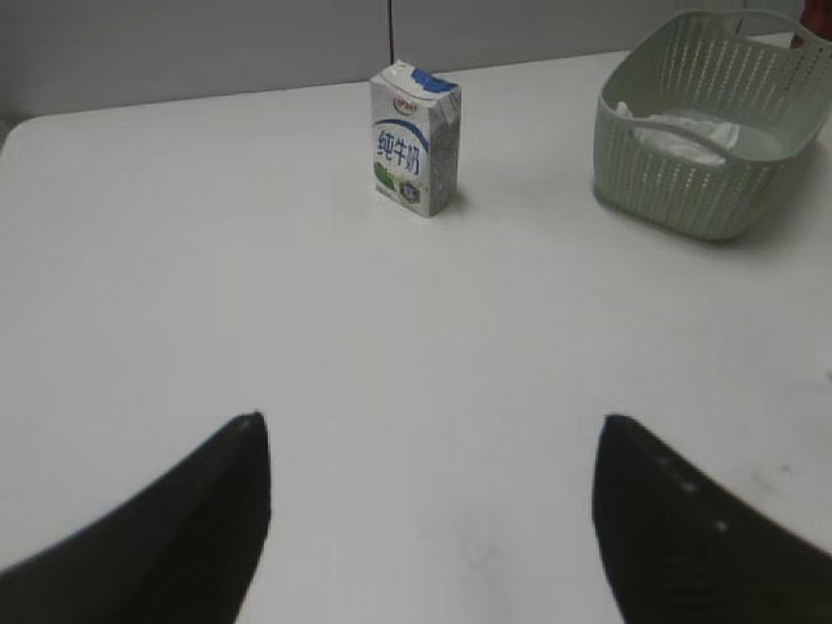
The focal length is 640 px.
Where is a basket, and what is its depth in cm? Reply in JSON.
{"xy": [697, 68], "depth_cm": 58.8}
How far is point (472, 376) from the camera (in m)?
0.425
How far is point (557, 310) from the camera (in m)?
0.462
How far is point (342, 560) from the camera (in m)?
0.345
